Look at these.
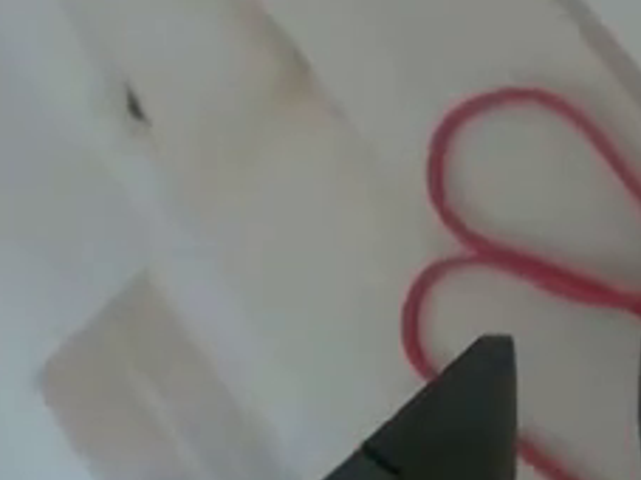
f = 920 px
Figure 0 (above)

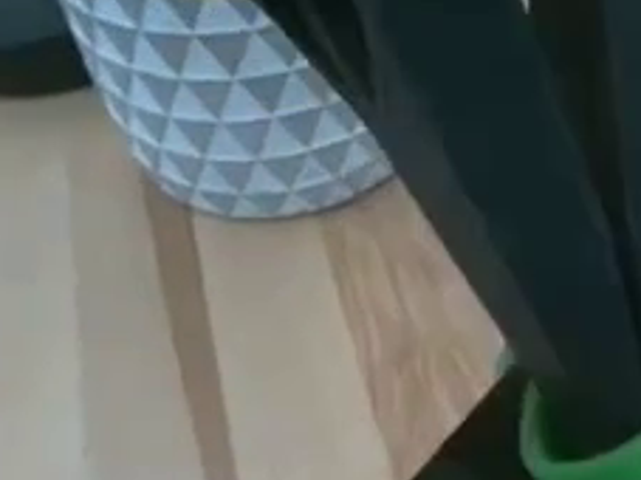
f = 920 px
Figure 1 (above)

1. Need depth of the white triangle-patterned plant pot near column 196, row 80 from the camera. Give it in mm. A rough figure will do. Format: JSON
{"estimate_mm": 298}
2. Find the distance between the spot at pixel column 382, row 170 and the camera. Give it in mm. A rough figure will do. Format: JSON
{"estimate_mm": 342}
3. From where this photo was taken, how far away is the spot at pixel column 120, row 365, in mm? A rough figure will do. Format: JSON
{"estimate_mm": 321}
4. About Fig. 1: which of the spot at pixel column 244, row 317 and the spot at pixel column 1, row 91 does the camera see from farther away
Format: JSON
{"estimate": "spot at pixel column 1, row 91"}
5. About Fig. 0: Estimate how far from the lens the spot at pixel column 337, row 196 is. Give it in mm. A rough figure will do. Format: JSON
{"estimate_mm": 164}
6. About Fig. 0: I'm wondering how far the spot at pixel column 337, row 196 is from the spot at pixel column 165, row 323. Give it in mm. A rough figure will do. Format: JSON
{"estimate_mm": 45}
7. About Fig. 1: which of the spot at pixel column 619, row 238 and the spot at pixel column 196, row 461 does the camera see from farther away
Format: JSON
{"estimate": "spot at pixel column 196, row 461"}
